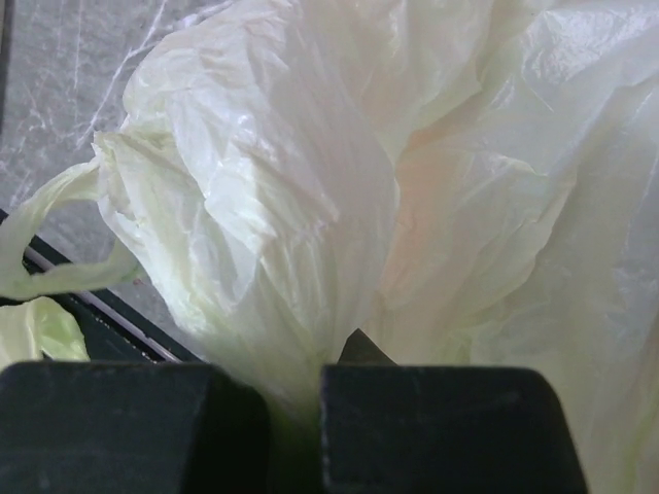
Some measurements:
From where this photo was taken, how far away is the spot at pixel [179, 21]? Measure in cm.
30.4 cm.
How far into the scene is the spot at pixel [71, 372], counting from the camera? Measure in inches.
1.4 in.
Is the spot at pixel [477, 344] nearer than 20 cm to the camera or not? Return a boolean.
False
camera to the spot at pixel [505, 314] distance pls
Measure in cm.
25.6 cm.
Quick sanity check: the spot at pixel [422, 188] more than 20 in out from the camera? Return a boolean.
False
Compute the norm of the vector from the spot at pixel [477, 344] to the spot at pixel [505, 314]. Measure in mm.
26 mm.
